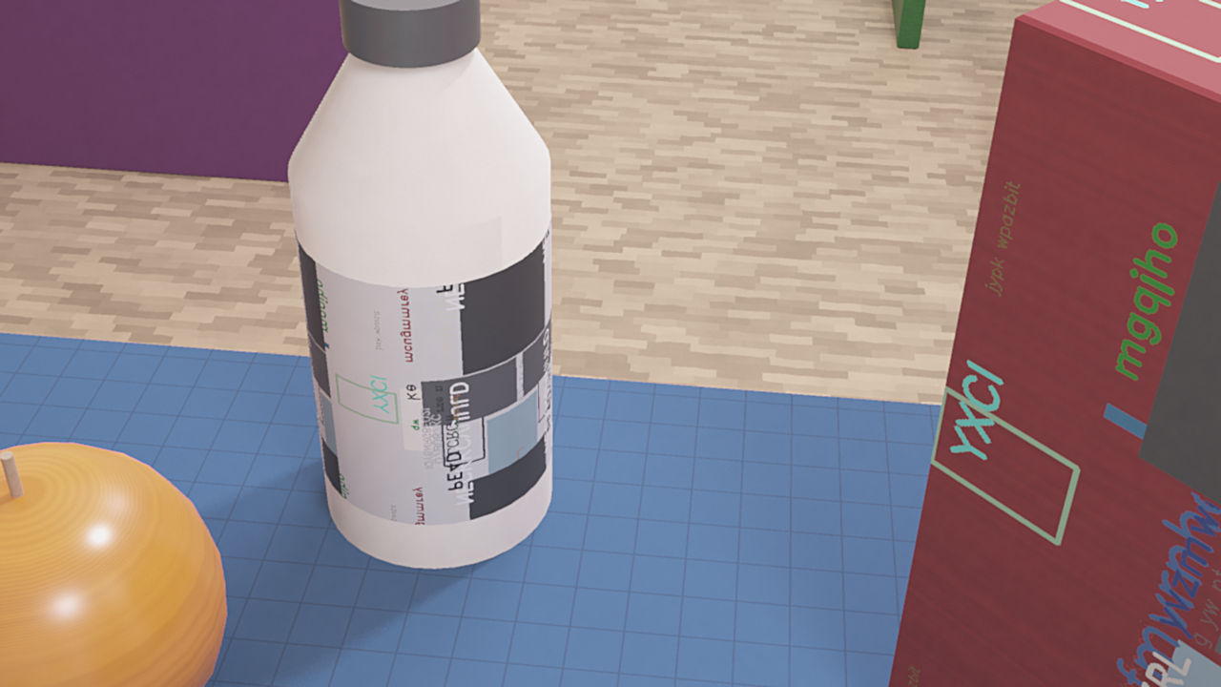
what is distance of point [1008, 311] to the camera
A. 0.046m B. 0.083m C. 0.150m D. 0.269m
D

Camera distance of the bottle @ [426, 290]?
A. 0.119m B. 0.169m C. 0.238m D. 0.336m
D

Find the distance between point [311, 441] and the camera.
A. 0.426m B. 0.219m C. 0.828m
A

distance point [311, 441] and the bottle @ [426, 290]
A. 0.107m B. 0.177m C. 0.064m
A

Estimate the true distance between point [21, 573] and point [30, 617].
0.009m.

